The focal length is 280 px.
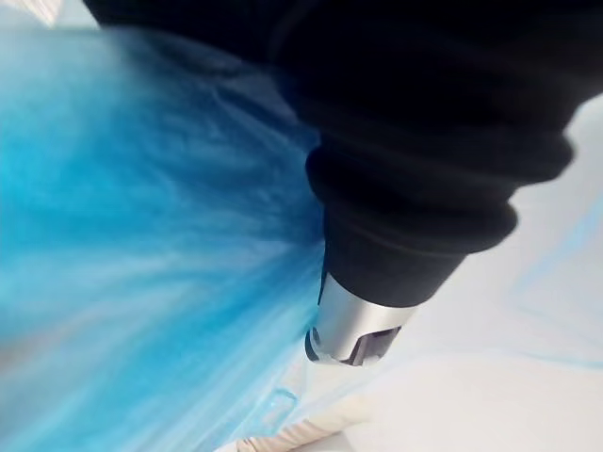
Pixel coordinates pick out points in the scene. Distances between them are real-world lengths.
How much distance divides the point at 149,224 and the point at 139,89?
58mm

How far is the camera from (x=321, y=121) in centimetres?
6.6

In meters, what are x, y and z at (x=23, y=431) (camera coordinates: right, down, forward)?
(-0.125, 0.087, 0.120)

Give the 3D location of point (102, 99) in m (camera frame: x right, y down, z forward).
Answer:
(-0.084, -0.054, 0.116)

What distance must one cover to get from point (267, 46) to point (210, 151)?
2.88 inches

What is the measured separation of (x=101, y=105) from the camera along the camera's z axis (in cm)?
11.7

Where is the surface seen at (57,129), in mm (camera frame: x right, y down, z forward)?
(-101, -41, 114)

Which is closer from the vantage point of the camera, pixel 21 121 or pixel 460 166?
pixel 460 166

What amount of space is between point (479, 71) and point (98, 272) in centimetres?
16.0

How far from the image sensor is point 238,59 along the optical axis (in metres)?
0.10

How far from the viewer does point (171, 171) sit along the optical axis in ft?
0.43

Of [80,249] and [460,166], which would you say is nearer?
[460,166]

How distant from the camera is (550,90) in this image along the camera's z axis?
51 millimetres

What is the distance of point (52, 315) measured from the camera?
12.6cm

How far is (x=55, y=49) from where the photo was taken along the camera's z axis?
10.7cm

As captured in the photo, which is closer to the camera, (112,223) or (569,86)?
(569,86)

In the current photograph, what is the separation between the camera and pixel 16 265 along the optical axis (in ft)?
0.38

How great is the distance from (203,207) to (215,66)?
62mm

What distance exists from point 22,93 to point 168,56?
0.07 meters

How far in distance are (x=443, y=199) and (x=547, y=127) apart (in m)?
0.02

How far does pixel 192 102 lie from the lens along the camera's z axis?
0.390 ft
